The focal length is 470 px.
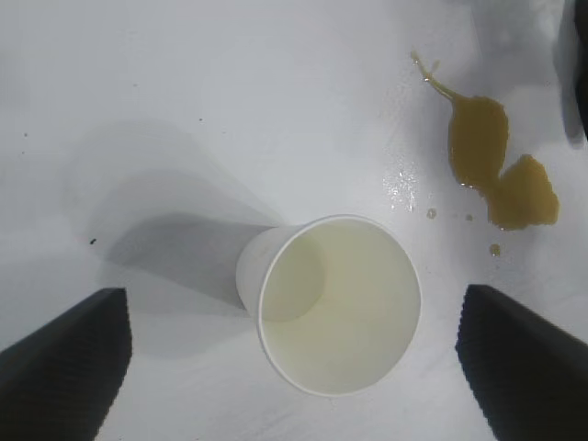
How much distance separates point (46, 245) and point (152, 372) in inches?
2.98

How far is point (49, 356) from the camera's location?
0.283 ft

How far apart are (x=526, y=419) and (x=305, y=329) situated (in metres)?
0.150

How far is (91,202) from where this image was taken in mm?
215

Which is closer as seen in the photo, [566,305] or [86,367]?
[86,367]

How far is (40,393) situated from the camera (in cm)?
8.3

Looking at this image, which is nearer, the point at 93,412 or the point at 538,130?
the point at 93,412

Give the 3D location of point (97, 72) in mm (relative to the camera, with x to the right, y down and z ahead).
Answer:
(-91, -61, 214)

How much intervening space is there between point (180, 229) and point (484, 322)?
0.157m

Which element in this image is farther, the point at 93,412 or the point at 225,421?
the point at 225,421

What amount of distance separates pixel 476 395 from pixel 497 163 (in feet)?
0.700

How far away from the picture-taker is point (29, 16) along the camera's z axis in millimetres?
204

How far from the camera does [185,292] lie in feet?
0.757

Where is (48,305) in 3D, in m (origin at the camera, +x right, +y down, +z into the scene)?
(-0.110, 0.043, 0.209)

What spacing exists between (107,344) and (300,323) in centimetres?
14.5

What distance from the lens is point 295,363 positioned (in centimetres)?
18.9

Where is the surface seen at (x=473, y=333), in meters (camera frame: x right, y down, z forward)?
(0.042, 0.031, 0.116)

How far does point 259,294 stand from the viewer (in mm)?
160

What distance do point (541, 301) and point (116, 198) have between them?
0.272 metres

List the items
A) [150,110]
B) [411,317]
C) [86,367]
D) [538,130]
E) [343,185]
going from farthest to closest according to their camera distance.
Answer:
1. [538,130]
2. [343,185]
3. [150,110]
4. [411,317]
5. [86,367]

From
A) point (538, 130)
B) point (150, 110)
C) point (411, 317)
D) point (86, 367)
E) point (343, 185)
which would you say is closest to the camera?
point (86, 367)

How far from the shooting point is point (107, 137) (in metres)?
0.216

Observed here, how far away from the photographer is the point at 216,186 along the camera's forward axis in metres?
0.235
